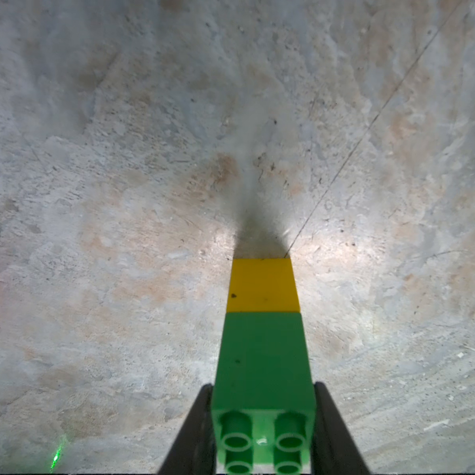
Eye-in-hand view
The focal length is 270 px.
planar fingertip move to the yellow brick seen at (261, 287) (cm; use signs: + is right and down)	[-0.1, -1.6]
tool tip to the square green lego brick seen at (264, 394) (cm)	1.8
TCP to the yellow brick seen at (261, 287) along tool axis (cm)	3.7
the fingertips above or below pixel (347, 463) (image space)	above
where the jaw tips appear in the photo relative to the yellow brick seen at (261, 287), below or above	below
